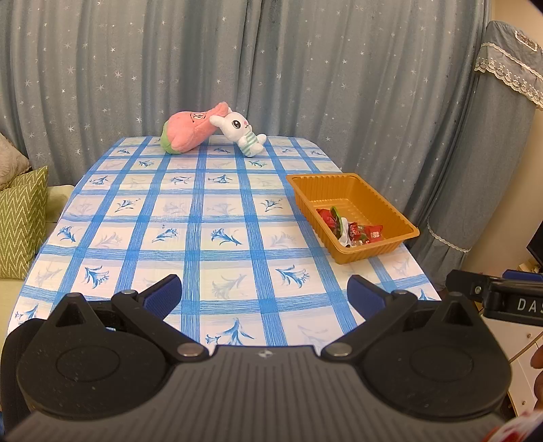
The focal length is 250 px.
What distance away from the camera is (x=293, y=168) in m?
0.769

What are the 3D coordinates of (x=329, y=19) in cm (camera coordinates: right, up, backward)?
(26.2, 79.3, -78.3)

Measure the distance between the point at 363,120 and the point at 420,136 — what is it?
0.333 metres

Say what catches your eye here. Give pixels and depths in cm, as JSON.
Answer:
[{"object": "pink plush", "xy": [188, 131], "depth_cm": 71.9}, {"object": "blue-checked tablecloth", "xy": [203, 218], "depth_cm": 53.2}]

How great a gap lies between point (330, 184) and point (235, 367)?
2.015 ft

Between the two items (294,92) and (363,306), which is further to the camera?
(294,92)

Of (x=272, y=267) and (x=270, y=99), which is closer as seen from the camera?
(x=272, y=267)

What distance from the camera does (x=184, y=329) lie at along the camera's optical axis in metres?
0.320

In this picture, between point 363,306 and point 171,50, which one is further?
point 171,50

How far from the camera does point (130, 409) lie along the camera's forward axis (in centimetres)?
3.5

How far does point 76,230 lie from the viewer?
0.437 metres

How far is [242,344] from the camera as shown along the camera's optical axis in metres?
0.316

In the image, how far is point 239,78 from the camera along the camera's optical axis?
86.8 cm

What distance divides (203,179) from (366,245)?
1.462 ft

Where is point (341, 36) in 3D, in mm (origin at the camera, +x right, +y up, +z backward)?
(317, 737, -827)

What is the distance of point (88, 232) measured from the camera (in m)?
0.440

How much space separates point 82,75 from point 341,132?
1.158 metres

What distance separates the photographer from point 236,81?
858 millimetres
